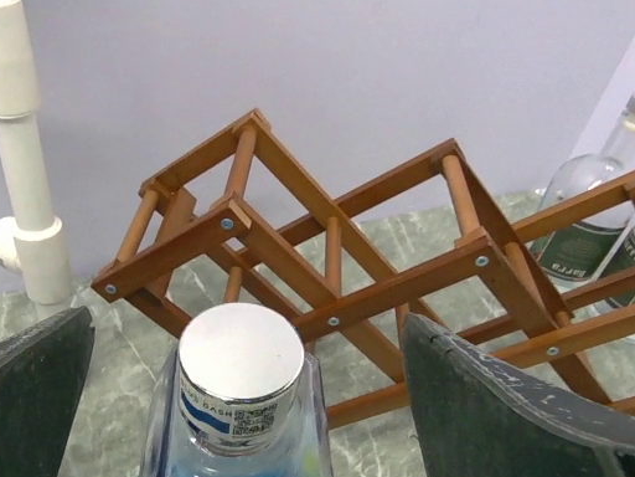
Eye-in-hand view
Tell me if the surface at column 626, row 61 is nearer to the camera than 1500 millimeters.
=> Yes.
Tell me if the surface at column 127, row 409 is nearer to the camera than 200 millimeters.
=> No.
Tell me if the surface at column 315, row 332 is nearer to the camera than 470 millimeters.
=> Yes.
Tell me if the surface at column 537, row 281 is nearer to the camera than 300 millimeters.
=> No.
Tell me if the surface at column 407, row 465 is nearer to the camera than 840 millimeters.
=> Yes.
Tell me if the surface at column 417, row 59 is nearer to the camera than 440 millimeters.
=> No.
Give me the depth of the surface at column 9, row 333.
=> About 492 millimeters.
